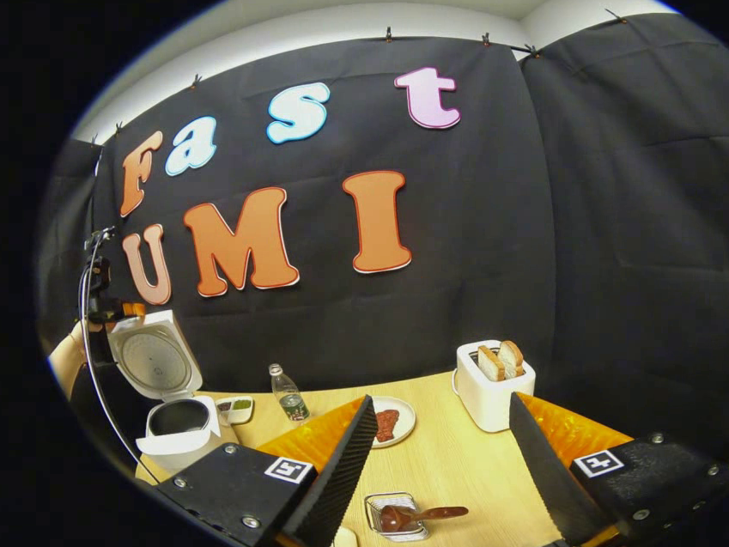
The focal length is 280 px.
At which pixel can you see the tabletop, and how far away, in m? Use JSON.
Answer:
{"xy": [452, 468], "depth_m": 0.375}

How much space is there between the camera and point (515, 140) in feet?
2.22

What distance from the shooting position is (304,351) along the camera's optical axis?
0.81 metres

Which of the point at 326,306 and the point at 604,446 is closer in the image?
the point at 604,446

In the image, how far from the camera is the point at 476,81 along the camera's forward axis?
0.65m

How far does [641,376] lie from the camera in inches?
15.45

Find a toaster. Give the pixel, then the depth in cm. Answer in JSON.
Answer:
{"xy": [489, 388], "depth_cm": 41.3}

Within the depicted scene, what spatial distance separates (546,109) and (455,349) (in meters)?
0.99

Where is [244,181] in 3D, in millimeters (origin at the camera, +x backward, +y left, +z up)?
(-716, 371, 295)

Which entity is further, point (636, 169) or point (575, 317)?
point (575, 317)

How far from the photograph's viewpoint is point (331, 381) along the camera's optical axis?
824 millimetres

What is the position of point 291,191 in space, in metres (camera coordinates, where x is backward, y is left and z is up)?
(-0.722, 0.214, 0.254)

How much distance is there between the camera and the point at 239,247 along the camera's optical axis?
2.458 ft

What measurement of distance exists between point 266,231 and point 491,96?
0.84 m

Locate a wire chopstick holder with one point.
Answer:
(393,516)

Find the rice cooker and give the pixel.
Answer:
[172,413]

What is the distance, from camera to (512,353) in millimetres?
442

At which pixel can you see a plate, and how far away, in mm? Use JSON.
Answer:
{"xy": [406, 422], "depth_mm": 549}

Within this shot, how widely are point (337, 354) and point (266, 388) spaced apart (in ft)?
1.08

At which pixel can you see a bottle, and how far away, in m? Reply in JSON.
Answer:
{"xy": [288, 394], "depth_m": 0.571}

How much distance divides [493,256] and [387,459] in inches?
26.56

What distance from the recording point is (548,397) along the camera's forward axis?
756mm

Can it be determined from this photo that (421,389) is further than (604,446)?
Yes
